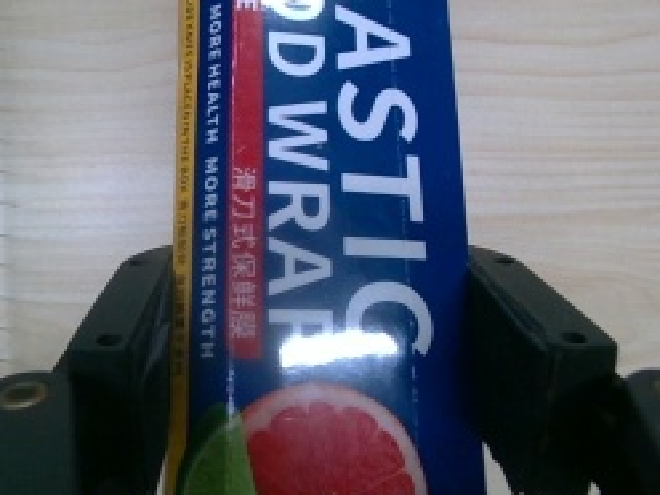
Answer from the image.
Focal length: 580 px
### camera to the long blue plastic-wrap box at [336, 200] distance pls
9.0 centimetres

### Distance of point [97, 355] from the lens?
6.7 centimetres

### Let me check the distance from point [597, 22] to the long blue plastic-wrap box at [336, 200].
24.3 centimetres

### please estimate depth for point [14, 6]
22.8 centimetres

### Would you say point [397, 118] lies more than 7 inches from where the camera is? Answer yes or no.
No

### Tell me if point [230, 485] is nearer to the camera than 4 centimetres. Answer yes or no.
No

